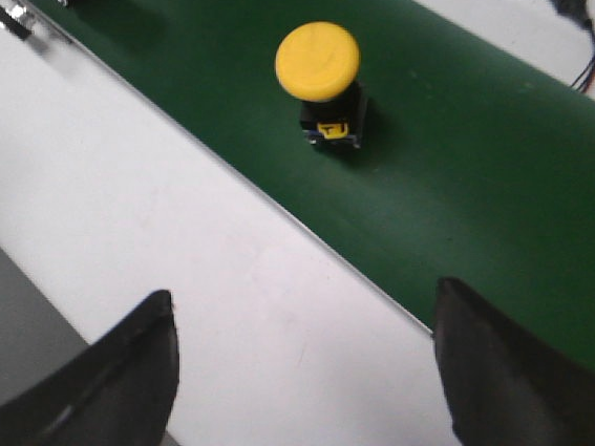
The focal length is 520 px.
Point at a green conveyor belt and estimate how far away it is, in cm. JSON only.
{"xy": [492, 177], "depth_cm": 26.9}
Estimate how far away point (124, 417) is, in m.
0.084
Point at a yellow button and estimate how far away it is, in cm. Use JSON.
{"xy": [317, 62], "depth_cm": 21.5}
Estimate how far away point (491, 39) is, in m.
0.362
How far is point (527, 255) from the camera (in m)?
0.255
